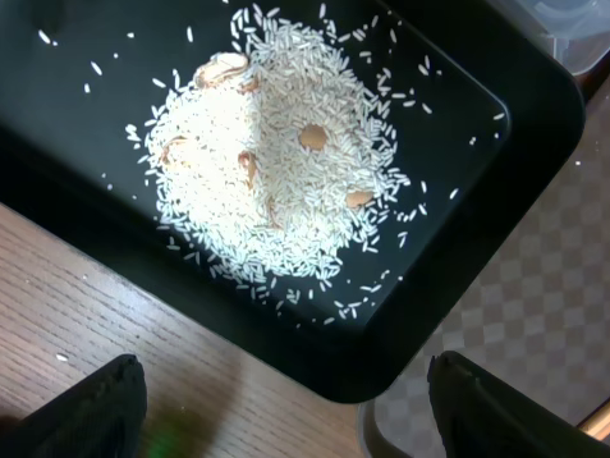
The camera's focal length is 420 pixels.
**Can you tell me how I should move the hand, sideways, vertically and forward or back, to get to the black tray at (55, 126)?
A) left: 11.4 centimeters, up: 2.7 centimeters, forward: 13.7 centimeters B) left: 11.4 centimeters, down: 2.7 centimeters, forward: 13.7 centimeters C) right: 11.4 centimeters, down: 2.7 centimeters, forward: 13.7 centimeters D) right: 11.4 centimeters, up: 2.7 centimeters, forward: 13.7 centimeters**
A) left: 11.4 centimeters, up: 2.7 centimeters, forward: 13.7 centimeters

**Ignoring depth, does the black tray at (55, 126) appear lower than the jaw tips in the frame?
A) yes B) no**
B) no

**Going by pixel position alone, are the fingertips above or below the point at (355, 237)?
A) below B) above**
A) below

